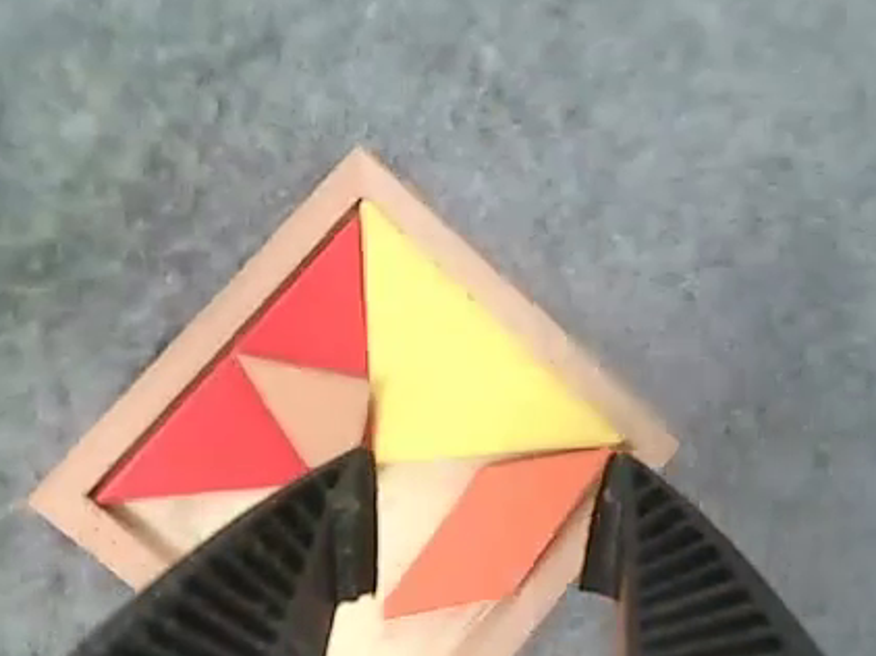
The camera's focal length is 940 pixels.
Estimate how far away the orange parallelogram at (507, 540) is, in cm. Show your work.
Physical size: about 2.7 cm
Endpoints: (457, 504), (536, 561)
Apparent size = sqrt((536 - 457)^2 + (561 - 504)^2) = 97 px
Depth = focal length * physical size / apparent size = 940 * 2.7 / 97 = 26.2 cm
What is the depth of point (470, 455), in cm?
26.1
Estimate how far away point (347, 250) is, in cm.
25.3
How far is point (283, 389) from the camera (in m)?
0.250
